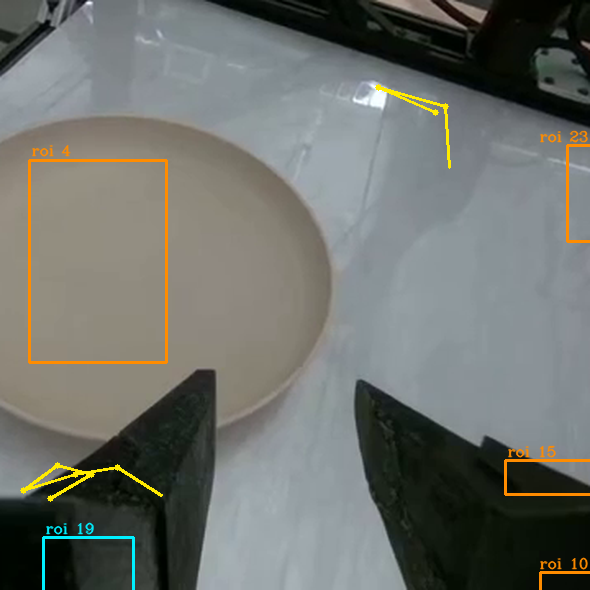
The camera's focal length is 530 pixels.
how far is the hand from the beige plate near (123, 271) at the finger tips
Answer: Around 0.181 m.
